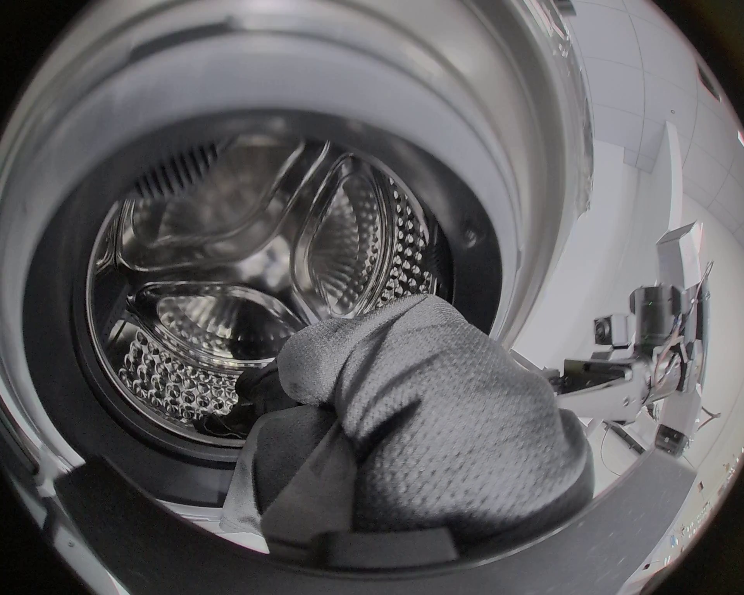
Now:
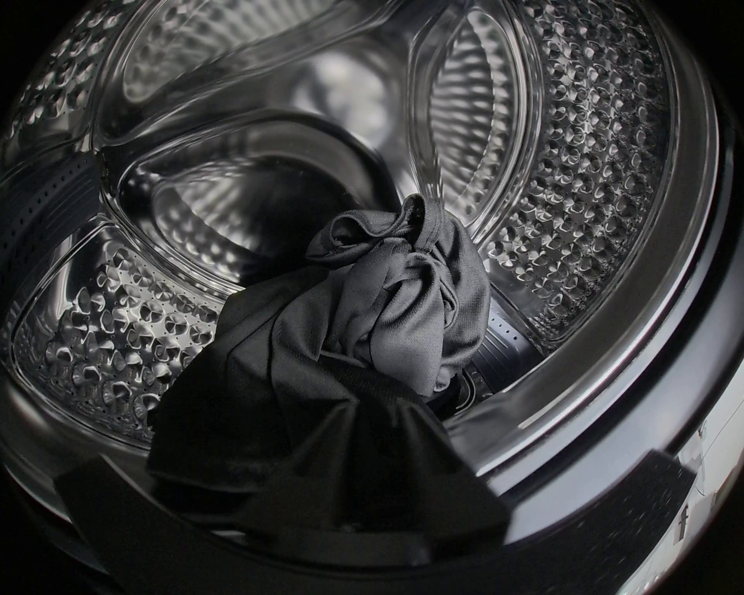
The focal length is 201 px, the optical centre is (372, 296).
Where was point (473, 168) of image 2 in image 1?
[347, 277]
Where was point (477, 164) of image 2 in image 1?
[351, 274]
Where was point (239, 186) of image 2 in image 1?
[213, 303]
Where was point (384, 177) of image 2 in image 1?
[287, 298]
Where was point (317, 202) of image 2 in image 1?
[253, 312]
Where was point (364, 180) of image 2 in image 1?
[277, 301]
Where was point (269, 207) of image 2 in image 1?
[228, 314]
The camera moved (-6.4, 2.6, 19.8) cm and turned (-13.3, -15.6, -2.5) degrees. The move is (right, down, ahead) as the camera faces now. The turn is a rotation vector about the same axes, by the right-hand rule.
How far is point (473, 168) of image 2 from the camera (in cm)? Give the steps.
In image 1: (347, 277)
Lens distortion: too large to triangulate
Depth by eye ≈ 22.0 cm
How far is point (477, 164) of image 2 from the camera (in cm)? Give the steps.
In image 1: (351, 274)
Lens distortion: too large to triangulate
Depth by eye ≈ 21.8 cm
